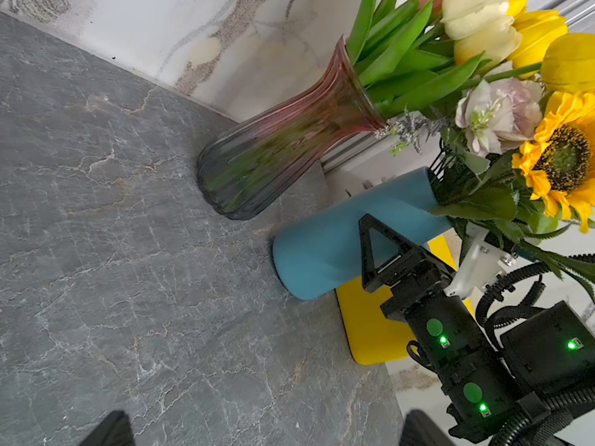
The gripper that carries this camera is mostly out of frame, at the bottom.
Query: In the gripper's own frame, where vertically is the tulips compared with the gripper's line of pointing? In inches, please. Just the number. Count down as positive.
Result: -3.7
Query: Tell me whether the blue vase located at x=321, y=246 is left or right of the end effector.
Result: right
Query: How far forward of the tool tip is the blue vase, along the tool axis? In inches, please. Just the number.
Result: 12.8
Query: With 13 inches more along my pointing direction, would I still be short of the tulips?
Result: no
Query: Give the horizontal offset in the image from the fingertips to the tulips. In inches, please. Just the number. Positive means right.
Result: 5.9
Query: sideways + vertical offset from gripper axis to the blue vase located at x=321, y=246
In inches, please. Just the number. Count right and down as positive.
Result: 2.8, 5.6
